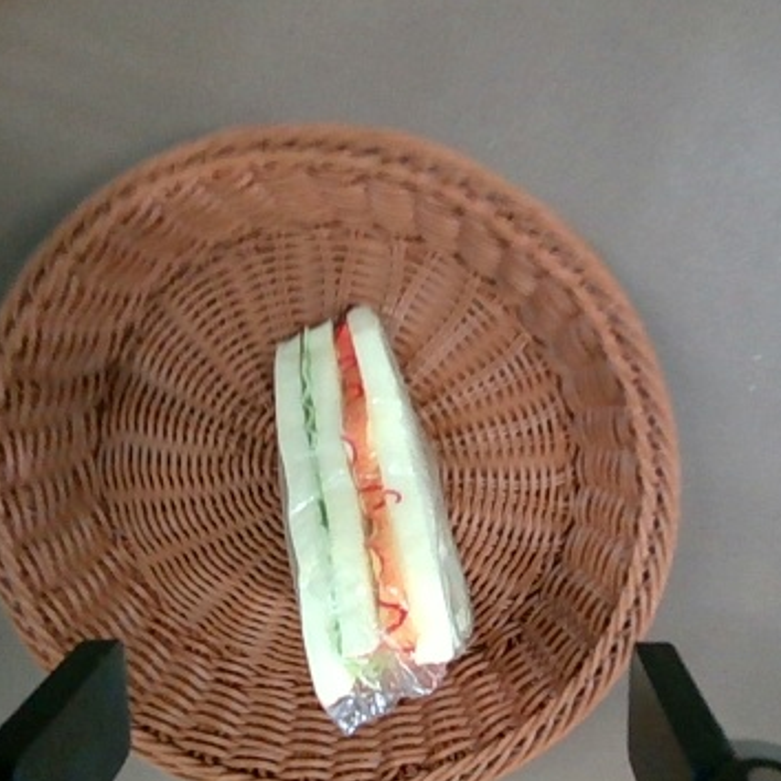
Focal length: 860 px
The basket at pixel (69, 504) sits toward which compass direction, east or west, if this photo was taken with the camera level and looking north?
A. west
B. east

A

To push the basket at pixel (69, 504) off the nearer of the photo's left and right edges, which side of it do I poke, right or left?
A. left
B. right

B

